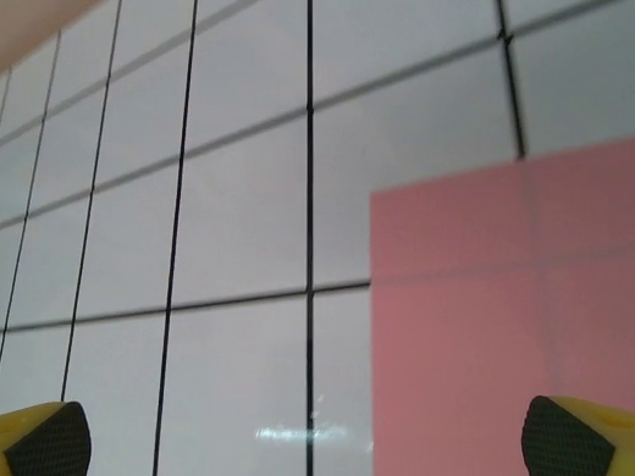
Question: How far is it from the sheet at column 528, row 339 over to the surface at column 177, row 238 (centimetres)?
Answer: 20.3 centimetres.

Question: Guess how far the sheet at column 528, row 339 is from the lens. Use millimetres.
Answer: 175 millimetres.

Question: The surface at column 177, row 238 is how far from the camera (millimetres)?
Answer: 293 millimetres.

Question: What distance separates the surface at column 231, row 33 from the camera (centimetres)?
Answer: 31.7 centimetres.

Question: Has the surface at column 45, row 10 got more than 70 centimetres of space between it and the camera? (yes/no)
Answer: No.

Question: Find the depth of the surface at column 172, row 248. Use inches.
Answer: 11.5 inches.

